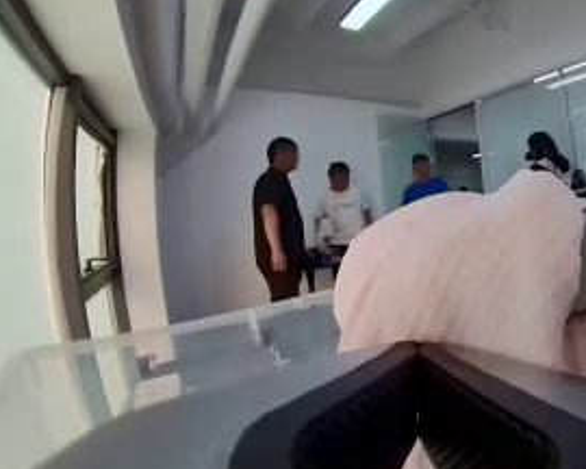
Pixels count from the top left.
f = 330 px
Out of the point at (291, 346) and the point at (222, 40), closest to the camera is the point at (291, 346).
The camera's distance to the point at (580, 168) comes out to 2.09 meters.
Looking through the camera, the point at (311, 146) is about 3.58 meters away.
The distance from the camera to the point at (563, 66) is 1.97 meters.
A straight line from the point at (537, 33) to the point at (311, 146) would be 2.65 meters long.
The camera's distance to the point at (537, 33) comes out to 2.11 meters.
